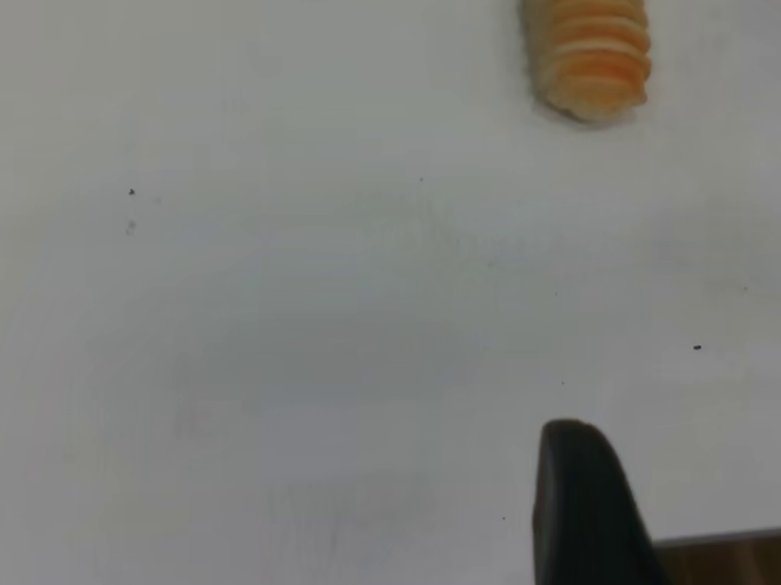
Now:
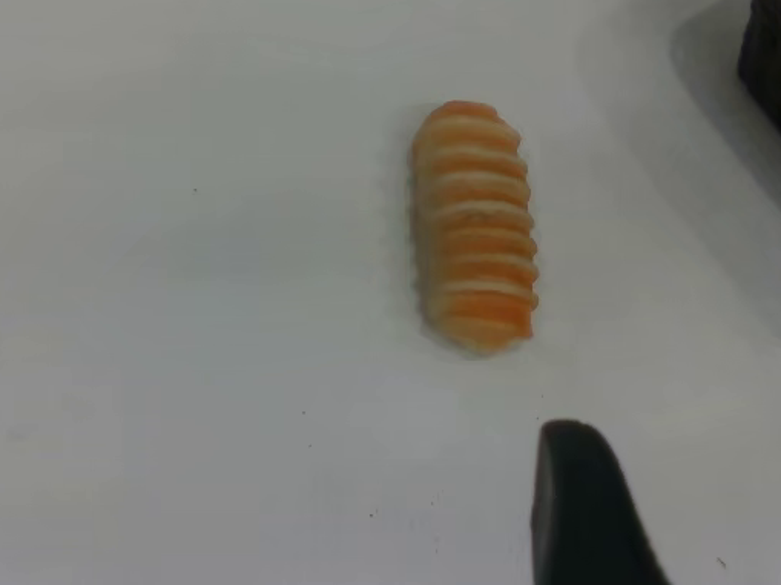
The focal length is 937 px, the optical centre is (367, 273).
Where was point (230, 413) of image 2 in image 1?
[352, 182]
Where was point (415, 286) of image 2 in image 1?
[525, 71]
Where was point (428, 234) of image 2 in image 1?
[537, 13]
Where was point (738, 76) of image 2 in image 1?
out of view
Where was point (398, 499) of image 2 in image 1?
[516, 253]
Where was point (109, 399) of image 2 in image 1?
[240, 171]
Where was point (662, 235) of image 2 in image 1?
[777, 19]
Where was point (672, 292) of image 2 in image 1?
out of view
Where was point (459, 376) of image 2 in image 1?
[573, 148]
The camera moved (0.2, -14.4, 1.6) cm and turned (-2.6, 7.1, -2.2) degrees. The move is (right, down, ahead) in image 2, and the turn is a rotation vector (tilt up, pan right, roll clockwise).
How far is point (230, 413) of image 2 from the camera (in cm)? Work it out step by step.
Match in image 1: (352, 182)
Lens distortion: small
Without the rotation = (352, 182) rotated by (2.6, -7.1, 2.2) degrees = (239, 135)
Shift in y = 135 − 413 = -278 px
Pixels from centre = 135 − 273 = -138 px
Depth = (focal length × move down − pixels from centre × move ahead) ÷ shift = (937 × (-14.4) − (-138) × 1.6) ÷ (-278) = (-13492.8 − (-220.8)) ÷ (-278) = -13272 ÷ (-278) = 47.7 cm
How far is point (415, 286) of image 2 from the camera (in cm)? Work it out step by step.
Match in image 1: (525, 71)
Lens distortion: small
Without the rotation = (525, 71) rotated by (2.6, -7.1, 2.2) degrees = (417, 33)
Shift in y = 33 − 286 = -253 px
Pixels from centre = 33 − 273 = -240 px
Depth = (focal length × move down − pixels from centre × move ahead) ÷ shift = (937 × (-14.4) − (-240) × 1.6) ÷ (-253) = (-13492.8 − (-384)) ÷ (-253) = -13108.8 ÷ (-253) = 51.8 cm
